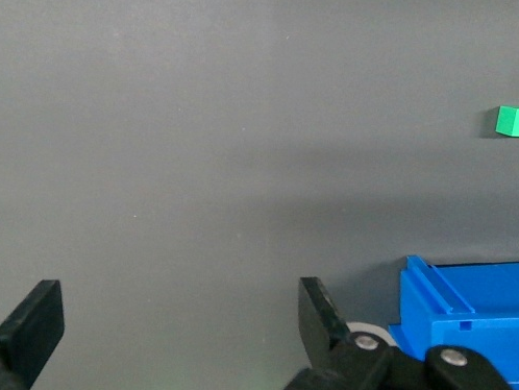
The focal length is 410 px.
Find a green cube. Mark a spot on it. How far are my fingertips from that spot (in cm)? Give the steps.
Where the fingertips would meet: pixel (182, 305), depth ≈ 16.4 cm
Green cube: pixel (518, 121), depth ≈ 51.0 cm
Forward = object depth - fingertip depth = 51.0 - 16.4 = 34.6 cm
Right of the fingertips ≈ 40.6 cm
Down from the fingertips ≈ -10.2 cm
Total distance = √(forward² + right² + down²) = √(34.6² + 40.6² + (-10.2)²) = 54.3 cm
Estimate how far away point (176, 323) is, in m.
0.642
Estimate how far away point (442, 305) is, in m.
0.468
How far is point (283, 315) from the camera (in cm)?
62.3
